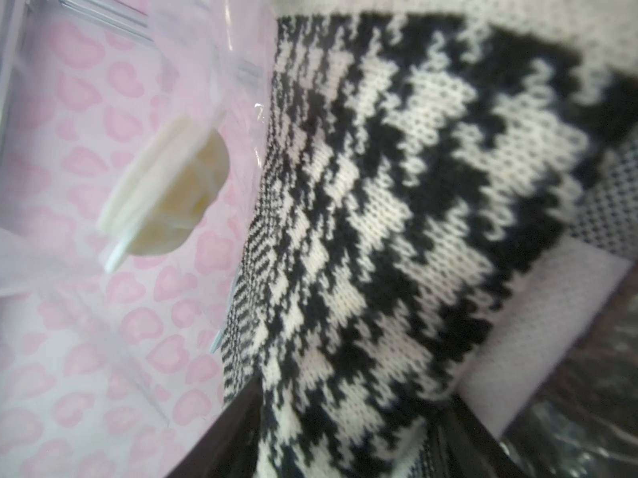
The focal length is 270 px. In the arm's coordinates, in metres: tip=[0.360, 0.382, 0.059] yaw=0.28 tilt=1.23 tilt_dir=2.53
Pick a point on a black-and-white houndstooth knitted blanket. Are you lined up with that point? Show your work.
Black-and-white houndstooth knitted blanket: pixel (377, 207)
Going straight down, the gripper lands at: (344, 392)
Error right in the image ~ 0.041 m
Error up in the image ~ 0.046 m
Image right, in the arm's axes = (cos(yaw), sin(yaw)) = (cos(0.28), sin(0.28)) = (0.961, 0.276)
Image up, in the arm's axes = (-sin(yaw), cos(yaw)) = (-0.276, 0.961)
Move = error right * image right + error up * image up = 0.041 * (0.961, 0.276) + 0.046 * (-0.276, 0.961) = (0.027, 0.056) m
Goal = tip + move = (0.360, 0.382) + (0.027, 0.056) = (0.387, 0.438) m
Length of the move = sqrt(0.027**2 + 0.056**2) = 0.062 m
Lined up (within 0.02 m)? 0.062 >= 0.02, so no
